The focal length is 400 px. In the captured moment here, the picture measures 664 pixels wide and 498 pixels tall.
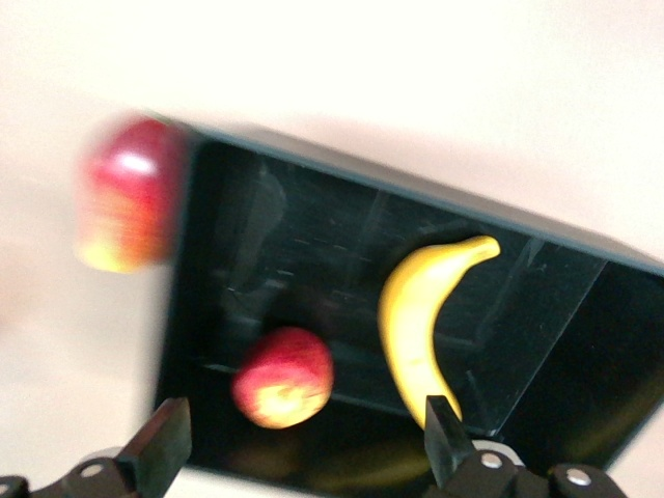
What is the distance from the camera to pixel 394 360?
325 mm

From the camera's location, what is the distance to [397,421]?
375 millimetres

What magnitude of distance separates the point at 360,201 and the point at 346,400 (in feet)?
0.641

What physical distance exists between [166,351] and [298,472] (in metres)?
0.140

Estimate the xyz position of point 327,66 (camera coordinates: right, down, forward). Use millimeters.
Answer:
(-5, -122, 262)

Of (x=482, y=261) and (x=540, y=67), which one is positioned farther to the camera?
(x=482, y=261)

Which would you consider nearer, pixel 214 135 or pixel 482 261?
pixel 214 135

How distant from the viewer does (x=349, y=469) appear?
0.323 metres

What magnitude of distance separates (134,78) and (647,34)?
13.03 inches

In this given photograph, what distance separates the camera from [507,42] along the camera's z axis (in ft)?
0.829

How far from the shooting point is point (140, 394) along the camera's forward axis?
39.1cm

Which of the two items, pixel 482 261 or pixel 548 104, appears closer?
pixel 548 104

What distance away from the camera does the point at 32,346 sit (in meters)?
0.368

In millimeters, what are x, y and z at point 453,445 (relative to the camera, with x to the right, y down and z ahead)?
(34, 55, 115)

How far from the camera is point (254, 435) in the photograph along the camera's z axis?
32.4cm

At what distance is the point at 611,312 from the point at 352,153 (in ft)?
0.752

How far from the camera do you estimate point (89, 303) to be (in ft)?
1.135

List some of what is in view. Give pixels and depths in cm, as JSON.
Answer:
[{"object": "banana", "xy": [423, 322], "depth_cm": 31.1}, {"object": "box floor", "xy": [300, 249], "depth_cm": 31.7}, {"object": "apple", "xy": [281, 376], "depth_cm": 30.0}]
